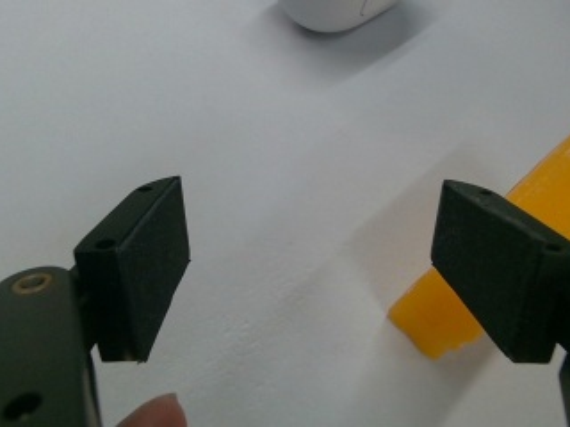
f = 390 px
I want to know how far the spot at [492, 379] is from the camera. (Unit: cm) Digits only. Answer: 16.7
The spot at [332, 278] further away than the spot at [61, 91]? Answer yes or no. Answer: no
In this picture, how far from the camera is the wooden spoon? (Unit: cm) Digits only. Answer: not in this picture
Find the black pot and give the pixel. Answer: not in frame
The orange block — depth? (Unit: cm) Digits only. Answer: 14.7
